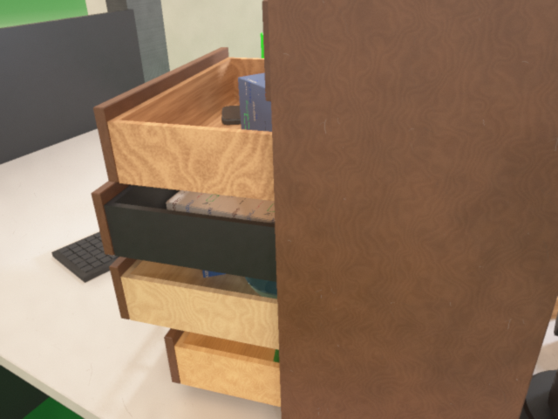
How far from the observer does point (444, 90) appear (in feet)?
1.19

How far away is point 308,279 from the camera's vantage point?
48.4 centimetres

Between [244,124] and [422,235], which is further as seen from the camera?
[244,124]

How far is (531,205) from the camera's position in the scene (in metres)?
0.39

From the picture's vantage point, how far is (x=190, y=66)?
25.56 inches

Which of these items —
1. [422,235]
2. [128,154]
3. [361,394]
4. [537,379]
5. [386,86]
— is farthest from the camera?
[537,379]

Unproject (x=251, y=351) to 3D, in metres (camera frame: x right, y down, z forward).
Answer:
(-0.040, 0.206, 0.702)

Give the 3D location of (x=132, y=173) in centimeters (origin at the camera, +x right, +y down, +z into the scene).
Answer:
(-15.6, -3.8, 51.2)

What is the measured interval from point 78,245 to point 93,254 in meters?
0.05

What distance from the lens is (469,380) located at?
1.589ft

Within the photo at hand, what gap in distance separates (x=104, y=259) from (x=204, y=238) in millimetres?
474

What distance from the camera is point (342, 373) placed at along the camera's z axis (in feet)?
1.74

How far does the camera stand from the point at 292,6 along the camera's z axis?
367mm

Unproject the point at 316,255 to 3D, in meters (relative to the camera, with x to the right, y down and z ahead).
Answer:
(0.036, 0.044, 0.467)

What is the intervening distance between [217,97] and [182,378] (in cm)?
40.4

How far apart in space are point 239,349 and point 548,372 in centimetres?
41.7

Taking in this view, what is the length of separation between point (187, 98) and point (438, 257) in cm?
38.3

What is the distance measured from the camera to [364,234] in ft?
1.45

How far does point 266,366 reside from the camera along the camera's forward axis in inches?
23.29

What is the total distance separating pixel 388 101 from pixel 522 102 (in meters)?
0.10

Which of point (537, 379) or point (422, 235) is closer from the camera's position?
point (422, 235)

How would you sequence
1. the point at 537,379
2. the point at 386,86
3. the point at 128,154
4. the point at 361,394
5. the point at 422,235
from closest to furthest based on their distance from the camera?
the point at 386,86, the point at 422,235, the point at 128,154, the point at 361,394, the point at 537,379

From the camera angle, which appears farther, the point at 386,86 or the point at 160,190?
the point at 160,190
